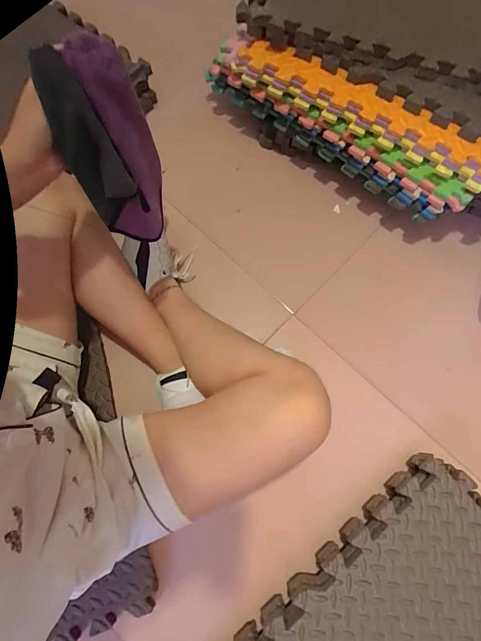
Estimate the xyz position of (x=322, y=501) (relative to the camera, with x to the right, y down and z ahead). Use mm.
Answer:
(151, 333, 666)

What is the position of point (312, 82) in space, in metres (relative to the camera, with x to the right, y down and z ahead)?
(0.149, -0.497, 0.756)

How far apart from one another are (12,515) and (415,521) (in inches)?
22.56

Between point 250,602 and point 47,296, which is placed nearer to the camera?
point 47,296

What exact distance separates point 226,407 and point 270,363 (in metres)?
0.088

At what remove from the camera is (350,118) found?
72.5cm

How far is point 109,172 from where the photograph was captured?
40.1 cm

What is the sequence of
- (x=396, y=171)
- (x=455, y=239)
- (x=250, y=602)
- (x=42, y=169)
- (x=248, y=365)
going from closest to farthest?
(x=42, y=169) < (x=248, y=365) < (x=250, y=602) < (x=396, y=171) < (x=455, y=239)

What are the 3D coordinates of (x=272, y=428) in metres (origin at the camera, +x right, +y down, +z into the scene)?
(0.040, 0.137, 0.458)

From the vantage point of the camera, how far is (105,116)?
1.325 ft

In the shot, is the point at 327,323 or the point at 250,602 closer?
the point at 250,602

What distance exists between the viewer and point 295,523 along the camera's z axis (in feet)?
2.143

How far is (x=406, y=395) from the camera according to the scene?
2.462 ft

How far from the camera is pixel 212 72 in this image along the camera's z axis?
0.837 meters

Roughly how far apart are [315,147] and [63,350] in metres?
0.666

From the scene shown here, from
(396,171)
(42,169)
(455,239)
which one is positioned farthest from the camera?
(455,239)

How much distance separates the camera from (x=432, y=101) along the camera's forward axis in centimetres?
69.1

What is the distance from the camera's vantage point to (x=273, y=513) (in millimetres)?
661

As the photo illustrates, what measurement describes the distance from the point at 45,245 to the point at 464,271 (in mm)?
853

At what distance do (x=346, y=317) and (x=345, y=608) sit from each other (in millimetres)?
508

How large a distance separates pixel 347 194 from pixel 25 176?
26.72 inches

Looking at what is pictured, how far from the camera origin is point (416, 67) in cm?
68.8
